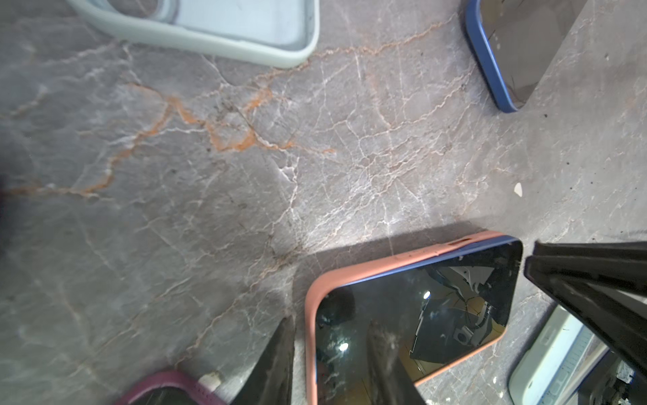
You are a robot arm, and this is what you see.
1. From where this photo was taken, how far away is pixel x=544, y=339?
around 20.2 cm
2. From where this photo was taken, how far away is pixel x=84, y=127?
around 7.0 cm
3. From where this photo was taken, how far away is pixel x=176, y=170?
around 8.1 cm
4. From where this photo was taken, how far away is pixel x=365, y=84?
around 10.8 cm
5. From where this photo was taken, how far away is pixel x=212, y=388?
around 9.4 cm
6. From where this photo was taken, how far away is pixel x=275, y=33?
around 8.7 cm
7. What's the camera depth reading for pixel x=138, y=171?
around 7.6 cm
8. In three-dimensional space, how far apart are pixel x=84, y=127 and pixel x=138, y=171?
around 1.8 cm
